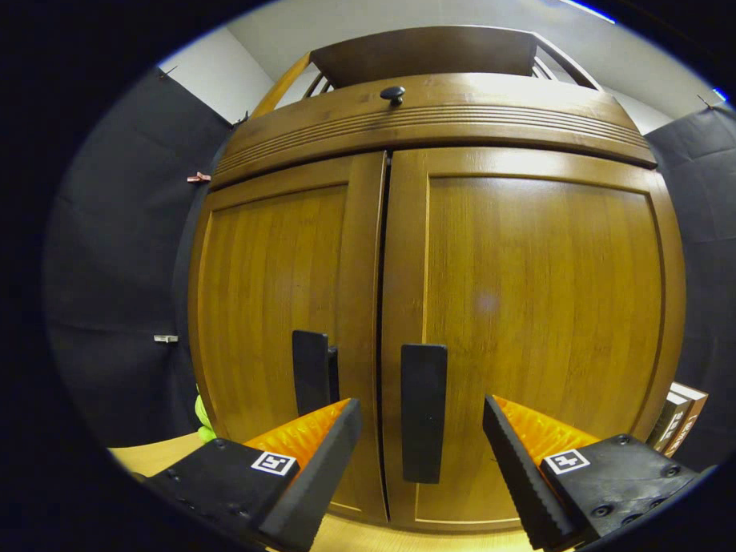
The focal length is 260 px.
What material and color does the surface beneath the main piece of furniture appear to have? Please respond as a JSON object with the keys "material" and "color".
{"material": "wood", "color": "light tan"}
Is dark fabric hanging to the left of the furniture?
Yes, dark fabric is hanging to the left of the furniture.
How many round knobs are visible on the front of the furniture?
There is one round knob visible.
When you look at this picture and think about how far things are from the camera, which would you say is nearer, the matching handle at (x=309, y=371) or the dark upright handle at (x=423, y=412)? Reply in plain English.
Closer: the dark upright handle
